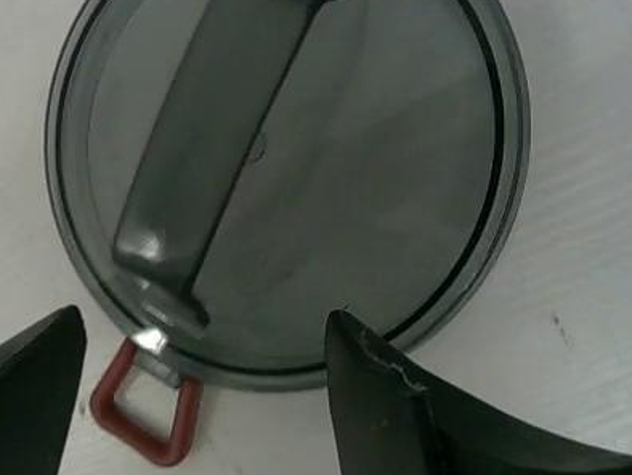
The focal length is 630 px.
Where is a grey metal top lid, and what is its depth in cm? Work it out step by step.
Pixel: (287, 111)
Edges: (59, 224), (514, 40)
Size in pixels = sqrt((514 - 59)**2 + (224 - 40)**2) = 491 px
Actual size ~ 14.3 cm
Distance = focal length * actual size / size in pixels = 630 * 14.3 / 491 = 18.3 cm
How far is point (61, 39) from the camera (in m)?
0.214
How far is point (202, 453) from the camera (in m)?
0.208
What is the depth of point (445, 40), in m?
0.157
